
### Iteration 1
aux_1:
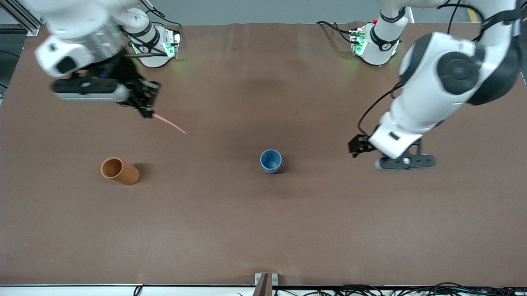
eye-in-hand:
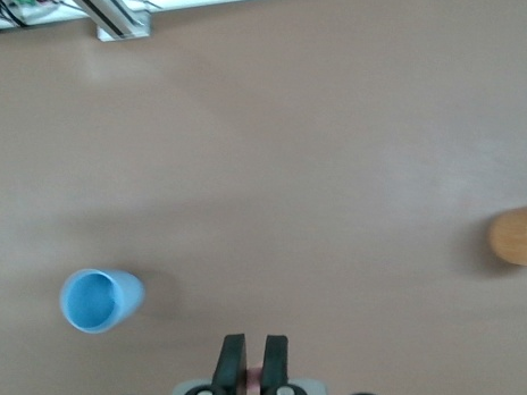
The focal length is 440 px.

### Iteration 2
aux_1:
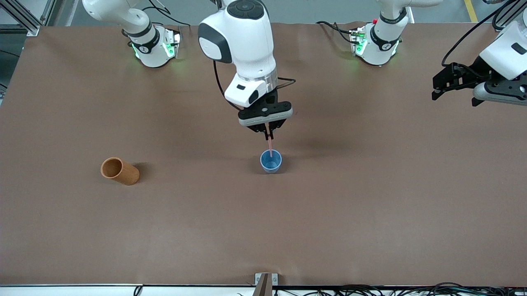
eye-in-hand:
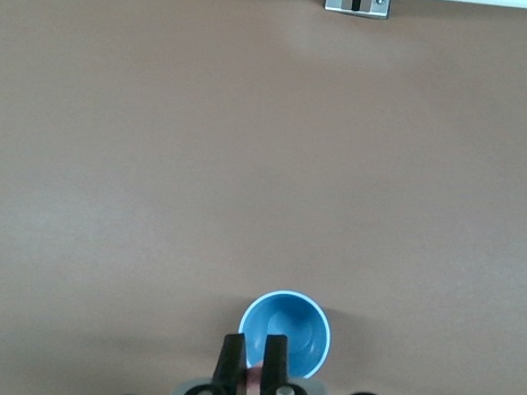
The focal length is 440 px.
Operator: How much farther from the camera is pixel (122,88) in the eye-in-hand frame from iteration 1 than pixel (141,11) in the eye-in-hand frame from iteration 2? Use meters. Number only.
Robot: 0.109
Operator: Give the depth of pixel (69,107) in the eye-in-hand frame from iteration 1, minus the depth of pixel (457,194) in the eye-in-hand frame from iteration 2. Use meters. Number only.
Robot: 0.224
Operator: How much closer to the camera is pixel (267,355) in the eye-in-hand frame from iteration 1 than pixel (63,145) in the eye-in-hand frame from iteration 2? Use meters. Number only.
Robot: 0.421
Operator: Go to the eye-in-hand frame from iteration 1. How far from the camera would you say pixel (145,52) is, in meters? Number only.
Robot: 0.708
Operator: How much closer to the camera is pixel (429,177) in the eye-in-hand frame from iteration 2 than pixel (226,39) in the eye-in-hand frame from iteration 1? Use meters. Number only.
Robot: 0.189
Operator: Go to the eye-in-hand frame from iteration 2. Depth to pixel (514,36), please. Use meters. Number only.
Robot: 0.532
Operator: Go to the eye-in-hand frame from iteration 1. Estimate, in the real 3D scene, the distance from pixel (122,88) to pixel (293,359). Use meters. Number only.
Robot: 0.494
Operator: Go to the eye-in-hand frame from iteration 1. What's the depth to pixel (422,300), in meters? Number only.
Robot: 0.618
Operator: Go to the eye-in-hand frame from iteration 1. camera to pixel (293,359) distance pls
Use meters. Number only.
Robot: 0.637
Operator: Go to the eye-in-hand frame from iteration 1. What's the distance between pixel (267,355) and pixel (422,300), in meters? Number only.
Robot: 0.535
